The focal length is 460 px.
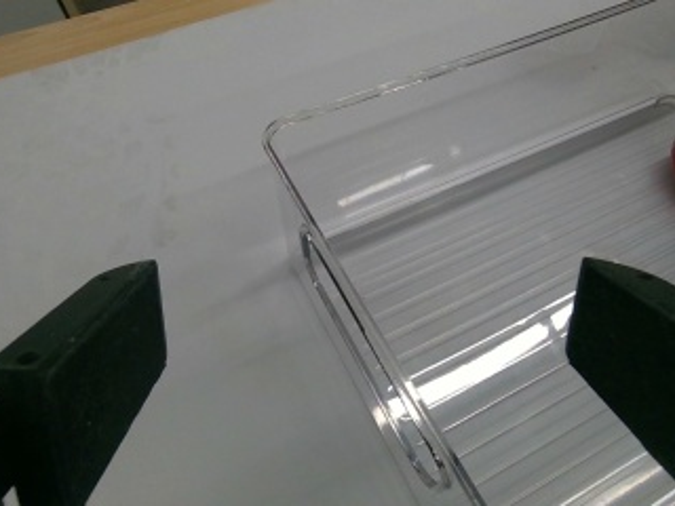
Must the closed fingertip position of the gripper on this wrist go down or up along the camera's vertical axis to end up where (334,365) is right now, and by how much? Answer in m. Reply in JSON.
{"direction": "down", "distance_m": 0.040}

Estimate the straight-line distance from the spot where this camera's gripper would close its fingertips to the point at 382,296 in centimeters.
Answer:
9.6

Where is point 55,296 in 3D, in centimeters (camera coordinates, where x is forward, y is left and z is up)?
(20.7, 13.2, -2.0)

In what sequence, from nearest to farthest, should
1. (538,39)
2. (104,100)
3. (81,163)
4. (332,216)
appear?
(538,39), (332,216), (81,163), (104,100)

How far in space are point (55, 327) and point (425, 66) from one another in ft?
0.946

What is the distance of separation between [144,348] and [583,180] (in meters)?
0.239

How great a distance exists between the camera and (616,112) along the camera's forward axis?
10.84 inches

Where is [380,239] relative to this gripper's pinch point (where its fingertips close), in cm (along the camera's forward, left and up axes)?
(11.2, -1.6, 1.3)

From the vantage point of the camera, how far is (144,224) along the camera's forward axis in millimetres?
231

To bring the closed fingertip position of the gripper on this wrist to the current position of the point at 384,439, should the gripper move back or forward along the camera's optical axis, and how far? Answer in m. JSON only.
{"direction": "forward", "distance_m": 0.061}

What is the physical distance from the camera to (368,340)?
0.123 meters

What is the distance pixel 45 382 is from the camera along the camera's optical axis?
0.186 ft

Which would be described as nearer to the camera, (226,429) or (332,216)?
(226,429)

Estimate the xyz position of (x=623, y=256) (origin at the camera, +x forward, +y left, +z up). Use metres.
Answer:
(0.220, -0.134, -0.001)

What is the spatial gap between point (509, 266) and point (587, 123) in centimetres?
11.8

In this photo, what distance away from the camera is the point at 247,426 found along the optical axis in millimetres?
176

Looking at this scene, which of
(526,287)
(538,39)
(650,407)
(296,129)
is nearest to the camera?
(650,407)

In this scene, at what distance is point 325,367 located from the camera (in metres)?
0.189

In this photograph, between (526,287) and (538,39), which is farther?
(526,287)

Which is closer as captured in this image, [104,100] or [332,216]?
[332,216]

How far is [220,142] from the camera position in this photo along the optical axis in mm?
264

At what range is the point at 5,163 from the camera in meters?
0.255

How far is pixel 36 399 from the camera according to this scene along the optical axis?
57 millimetres

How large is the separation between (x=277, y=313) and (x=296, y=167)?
0.291 feet

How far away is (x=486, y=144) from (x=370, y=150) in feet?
0.215

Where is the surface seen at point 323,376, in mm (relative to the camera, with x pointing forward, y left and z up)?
(187, 6, -51)
